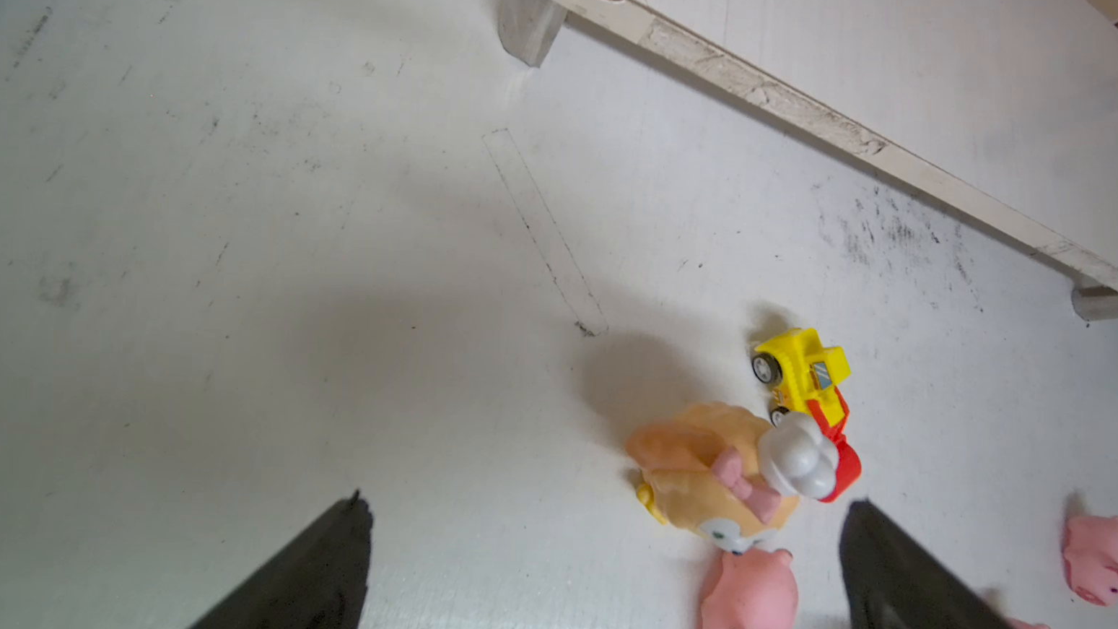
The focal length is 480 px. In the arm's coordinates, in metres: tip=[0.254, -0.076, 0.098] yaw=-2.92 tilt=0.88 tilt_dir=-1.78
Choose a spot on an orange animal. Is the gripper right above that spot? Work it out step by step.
Orange animal: pixel (702, 474)
Spot straight below the gripper: (492, 478)
Error right in the image: about 0.051 m
Error up in the image: about 0.003 m
Image right, in the arm's axes = (cos(yaw), sin(yaw)) = (cos(-2.92), sin(-2.92)) = (-0.976, -0.220)
Image up, in the arm's axes = (-sin(yaw), cos(yaw)) = (0.220, -0.976)
Move = error right * image right + error up * image up = 0.051 * (-0.976, -0.220) + 0.003 * (0.220, -0.976) = (-0.049, -0.014) m
Target = tip + move = (0.254, -0.076) + (-0.049, -0.014) = (0.205, -0.090) m
Distance to move = sqrt((-0.049)^2 + (-0.014)^2) = 0.051 m
Lined up (within 0.02 m)? 0.051 >= 0.02, so no
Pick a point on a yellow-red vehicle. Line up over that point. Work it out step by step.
Yellow-red vehicle: pixel (808, 377)
Spot straight below the gripper: (492, 478)
Error right in the image: about 0.131 m
Error up in the image: about 0.034 m
Image right, in the arm's axes = (cos(yaw), sin(yaw)) = (cos(-2.92), sin(-2.92)) = (-0.976, -0.220)
Image up, in the arm's axes = (-sin(yaw), cos(yaw)) = (0.220, -0.976)
Move = error right * image right + error up * image up = 0.131 * (-0.976, -0.220) + 0.034 * (0.220, -0.976) = (-0.120, -0.062) m
Target = tip + move = (0.254, -0.076) + (-0.120, -0.062) = (0.134, -0.138) m
Distance to move = sqrt((-0.120)^2 + (-0.062)^2) = 0.135 m
Lined up to begin with (within 0.02 m)? 0.135 >= 0.02, so no
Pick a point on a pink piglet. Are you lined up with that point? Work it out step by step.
Pink piglet: pixel (747, 617)
Spot straight below the gripper: (492, 478)
Error right in the image: about 0.091 m
Error up in the image: about -0.046 m
Image right, in the arm's axes = (cos(yaw), sin(yaw)) = (cos(-2.92), sin(-2.92)) = (-0.976, -0.220)
Image up, in the arm's axes = (-sin(yaw), cos(yaw)) = (0.220, -0.976)
Move = error right * image right + error up * image up = 0.091 * (-0.976, -0.220) + (-0.046) * (0.220, -0.976) = (-0.099, 0.025) m
Target = tip + move = (0.254, -0.076) + (-0.099, 0.025) = (0.155, -0.051) m
Distance to move = sqrt((-0.099)^2 + 0.025^2) = 0.102 m
Lined up (within 0.02 m)? 0.102 >= 0.02, so no
